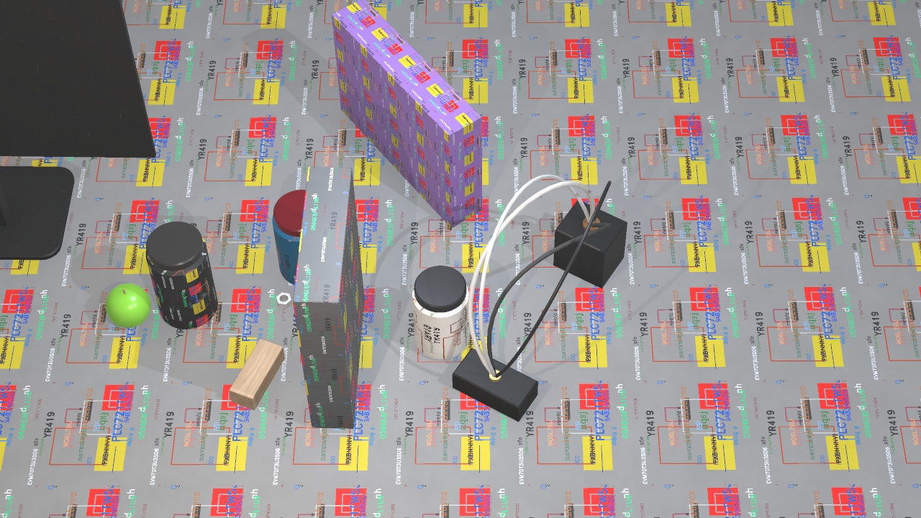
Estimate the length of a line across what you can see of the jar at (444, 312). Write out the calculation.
True size ≈ 7.2 cm
Endpoints: (413, 312), (467, 312)
Size in pixels = 467 - 413 = 54 px
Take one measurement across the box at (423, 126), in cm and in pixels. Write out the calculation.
True size ≈ 31.9 cm
Endpoints: (333, 30), (482, 189)
Size in pixels = sqrt((482 - 333)^2 + (189 - 30)^2) = 218 px
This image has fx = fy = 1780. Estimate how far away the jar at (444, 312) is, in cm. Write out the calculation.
Distance from the camera = focal length * true size / size in pixels = 1780 * 7.2 / 54 = 237.3 cm
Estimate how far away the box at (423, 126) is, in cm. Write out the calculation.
Distance from the camera = focal length * true size / size in pixels = 1780 * 31.9 / 218 = 260.5 cm
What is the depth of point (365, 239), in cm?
258.6
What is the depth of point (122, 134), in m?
2.466
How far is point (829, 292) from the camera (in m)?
2.519
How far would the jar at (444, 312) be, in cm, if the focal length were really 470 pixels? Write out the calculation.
Distance from the camera = focal length * true size / size in pixels = 470 * 7.2 / 54 = 62.7 cm
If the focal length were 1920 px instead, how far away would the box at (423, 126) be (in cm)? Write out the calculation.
Distance from the camera = focal length * true size / size in pixels = 1920 * 31.9 / 218 = 281.0 cm
